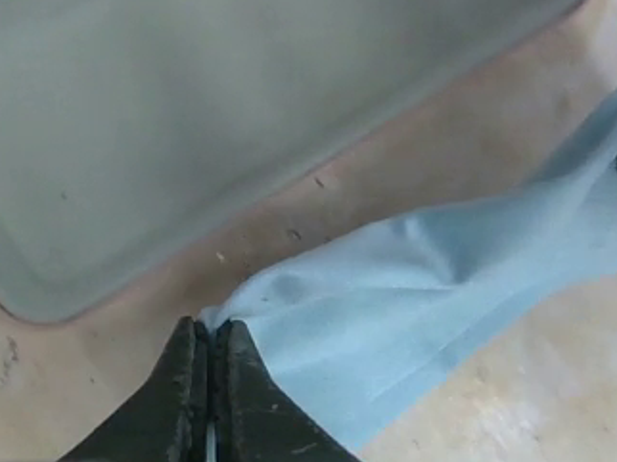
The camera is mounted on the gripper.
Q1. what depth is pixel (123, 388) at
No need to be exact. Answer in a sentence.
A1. It's 172 millimetres away.

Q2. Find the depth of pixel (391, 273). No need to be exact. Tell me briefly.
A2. Roughly 157 millimetres from the viewpoint.

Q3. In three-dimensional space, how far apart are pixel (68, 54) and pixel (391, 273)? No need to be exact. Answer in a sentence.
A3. It's about 89 millimetres.

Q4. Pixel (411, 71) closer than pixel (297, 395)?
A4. No.

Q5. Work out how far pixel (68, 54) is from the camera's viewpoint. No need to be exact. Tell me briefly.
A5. Maybe 170 millimetres.

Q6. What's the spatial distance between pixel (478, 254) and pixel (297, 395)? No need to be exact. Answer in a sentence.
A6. I get 48 millimetres.

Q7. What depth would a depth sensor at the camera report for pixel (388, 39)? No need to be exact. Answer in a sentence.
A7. It's 189 millimetres away.

